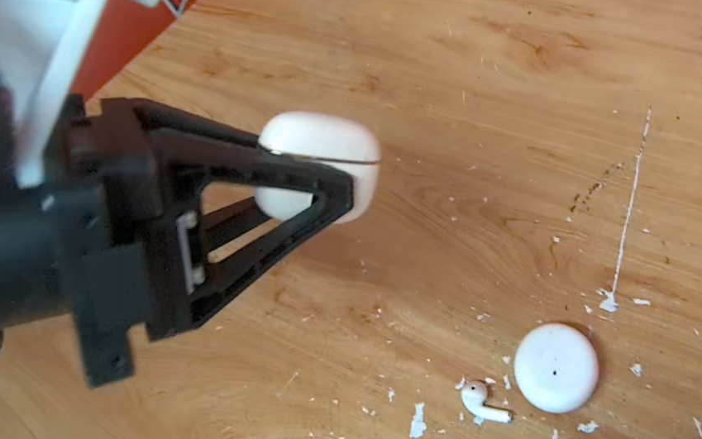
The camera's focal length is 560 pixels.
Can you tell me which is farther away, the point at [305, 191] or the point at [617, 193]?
the point at [617, 193]

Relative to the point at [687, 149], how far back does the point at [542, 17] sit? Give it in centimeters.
roughly 13.4 cm

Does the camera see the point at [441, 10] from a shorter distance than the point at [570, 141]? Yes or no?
no

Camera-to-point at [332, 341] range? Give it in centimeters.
roughly 39.6 cm

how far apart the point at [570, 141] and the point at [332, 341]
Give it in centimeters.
roughly 23.1 cm

